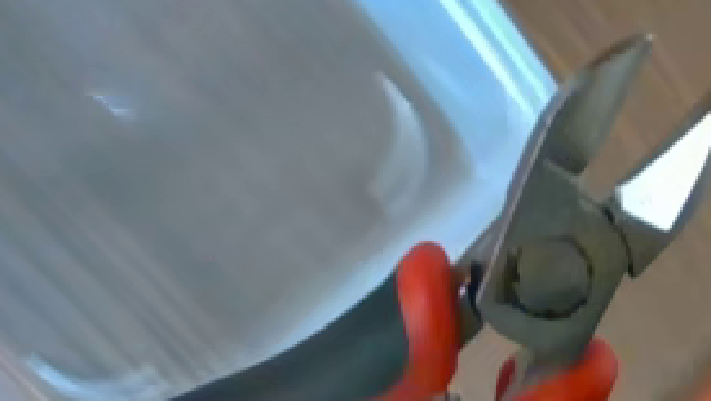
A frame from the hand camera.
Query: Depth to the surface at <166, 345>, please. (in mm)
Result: I'd estimate 288 millimeters.
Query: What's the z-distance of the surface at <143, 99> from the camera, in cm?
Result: 29.0 centimeters, roughly.
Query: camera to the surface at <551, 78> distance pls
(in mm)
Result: It's roughly 286 millimeters from the lens.
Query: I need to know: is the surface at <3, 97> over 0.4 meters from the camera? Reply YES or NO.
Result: NO
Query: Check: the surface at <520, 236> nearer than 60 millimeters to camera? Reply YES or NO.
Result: NO
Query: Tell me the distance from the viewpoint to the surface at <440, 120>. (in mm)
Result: 287 millimeters.
